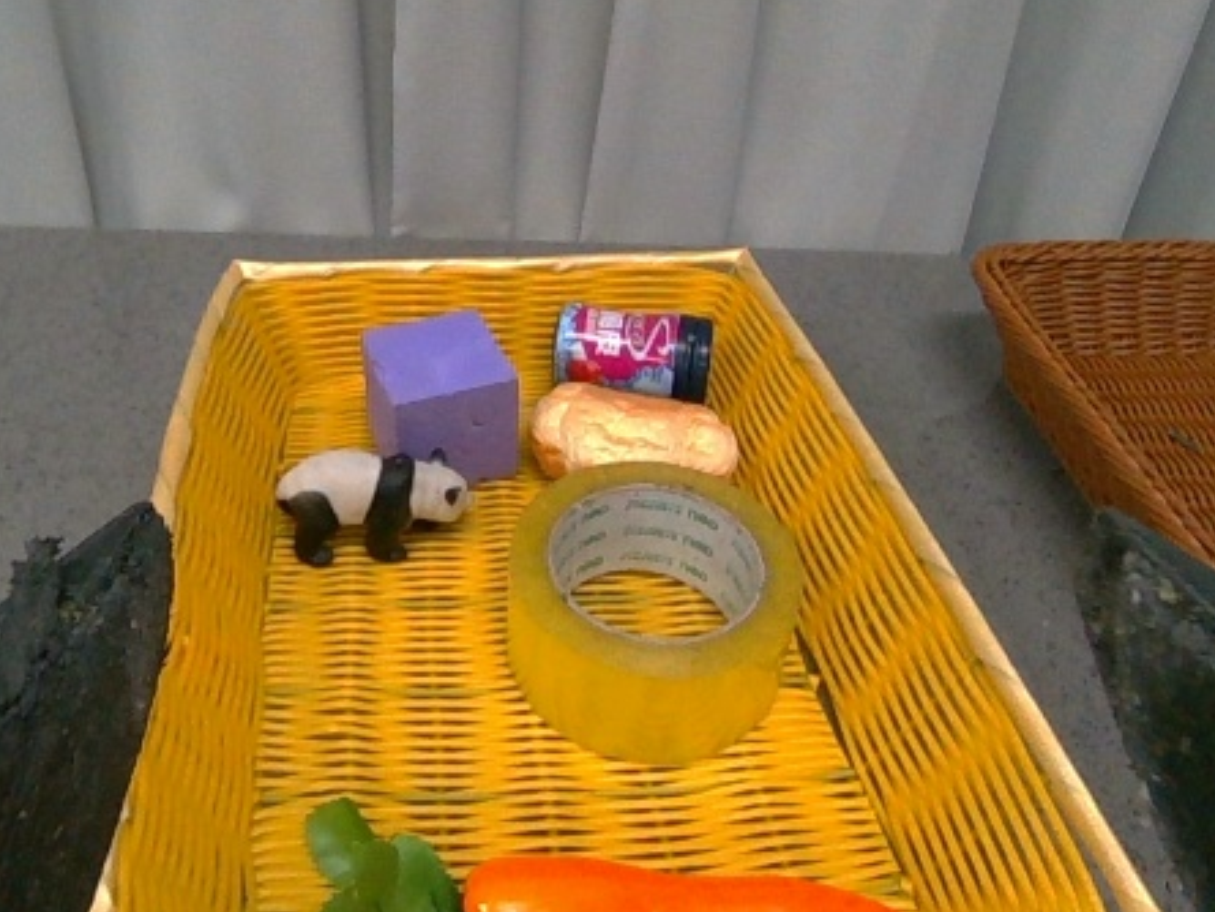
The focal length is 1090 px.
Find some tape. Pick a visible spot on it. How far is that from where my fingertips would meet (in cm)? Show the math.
Where the fingertips would meet: at (625, 543), depth ≈ 10.2 cm
Tape: at (634, 697), depth ≈ 37.1 cm
Forward = object depth − fingertip depth = 37.1 − 10.2 = 26.9 cm
Right of the fingertips ≈ 3.0 cm
Down from the fingertips ≈ 10.2 cm
Total distance = √(forward² + right² + down²) = √(26.9² + 3.0² + 10.2²) = 28.9 cm
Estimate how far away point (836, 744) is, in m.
0.40
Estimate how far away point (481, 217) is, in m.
0.72
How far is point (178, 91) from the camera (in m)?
0.68
